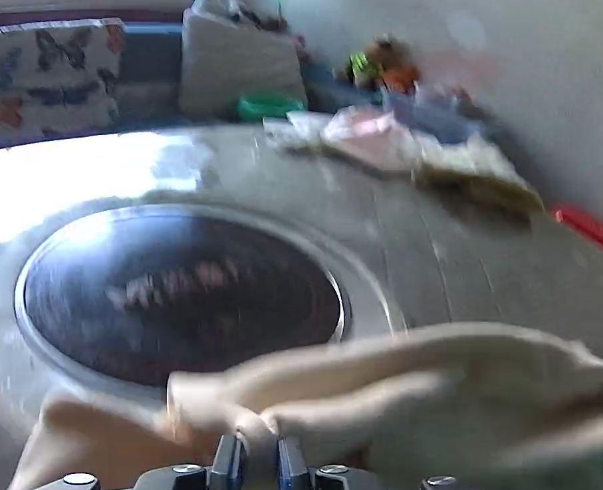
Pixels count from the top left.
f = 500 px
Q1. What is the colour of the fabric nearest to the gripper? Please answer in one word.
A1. Beige

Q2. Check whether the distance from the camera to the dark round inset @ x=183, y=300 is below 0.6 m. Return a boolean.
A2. True

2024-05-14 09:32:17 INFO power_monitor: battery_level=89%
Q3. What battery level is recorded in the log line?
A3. 89%

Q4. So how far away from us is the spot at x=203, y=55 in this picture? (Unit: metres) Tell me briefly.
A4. Estimated at 1.99 m.

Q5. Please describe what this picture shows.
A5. The picture shows a gripper holding cloth over a grey table with a dark circular panel, with cushions and assorted items in the background.

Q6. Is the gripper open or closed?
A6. The gripper is closed on a piece of fabric.

